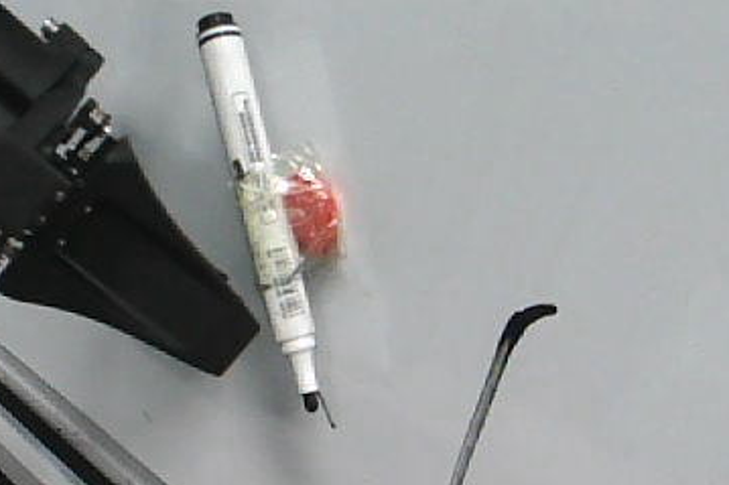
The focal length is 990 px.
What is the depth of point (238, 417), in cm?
39.4
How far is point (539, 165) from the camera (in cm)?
27.1
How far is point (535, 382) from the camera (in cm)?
28.5
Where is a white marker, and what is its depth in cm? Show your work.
Location: (277, 260)
Edges: (215, 16), (315, 411)
Size in pixels = sqrt((315 - 215)^2 + (411 - 16)^2) = 407 px
Real size ≈ 13.5 cm
Depth = focal length * real size / size in pixels = 990 * 13.5 / 407 = 32.8 cm
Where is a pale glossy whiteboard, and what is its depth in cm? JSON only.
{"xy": [634, 120], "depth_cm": 24.8}
